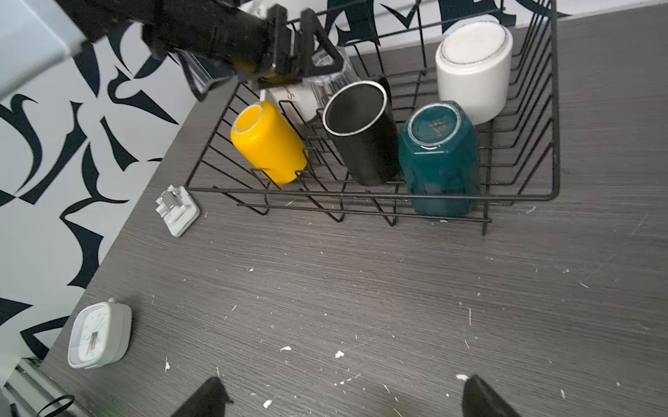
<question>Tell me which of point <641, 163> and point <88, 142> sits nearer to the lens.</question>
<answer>point <641, 163></answer>
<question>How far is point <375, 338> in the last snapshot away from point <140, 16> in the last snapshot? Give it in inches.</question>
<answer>14.8</answer>
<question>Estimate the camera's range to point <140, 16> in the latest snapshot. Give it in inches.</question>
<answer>10.7</answer>
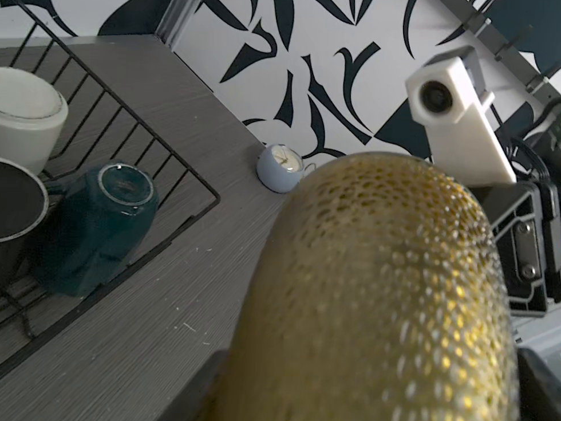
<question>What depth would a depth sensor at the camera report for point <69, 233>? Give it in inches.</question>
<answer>15.4</answer>
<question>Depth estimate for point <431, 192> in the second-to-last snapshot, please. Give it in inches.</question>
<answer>11.6</answer>
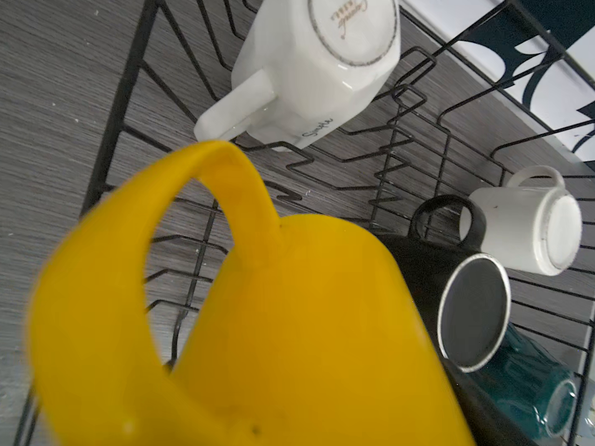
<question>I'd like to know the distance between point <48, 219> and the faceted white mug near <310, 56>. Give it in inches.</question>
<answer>8.1</answer>
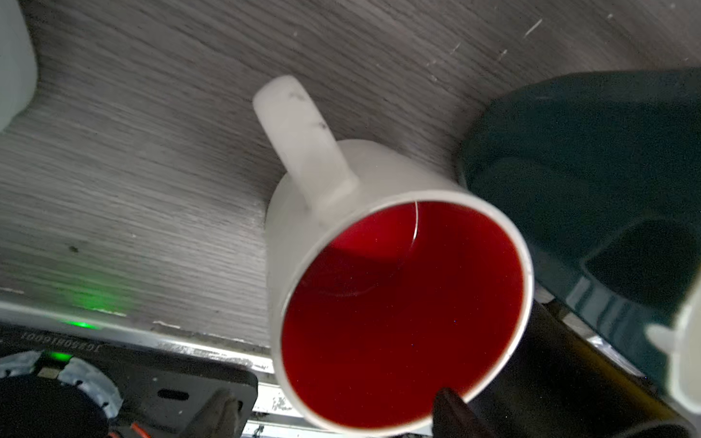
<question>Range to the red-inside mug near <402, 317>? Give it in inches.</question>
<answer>6.1</answer>
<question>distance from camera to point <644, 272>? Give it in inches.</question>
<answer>3.2</answer>
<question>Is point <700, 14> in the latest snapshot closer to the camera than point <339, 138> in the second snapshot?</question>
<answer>yep</answer>
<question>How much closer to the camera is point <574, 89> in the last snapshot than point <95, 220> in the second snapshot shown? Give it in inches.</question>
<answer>10.2</answer>
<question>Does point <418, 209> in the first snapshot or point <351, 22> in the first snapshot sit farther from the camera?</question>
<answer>point <351, 22> in the first snapshot</answer>
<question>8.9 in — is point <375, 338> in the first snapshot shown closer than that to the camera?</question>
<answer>nope</answer>
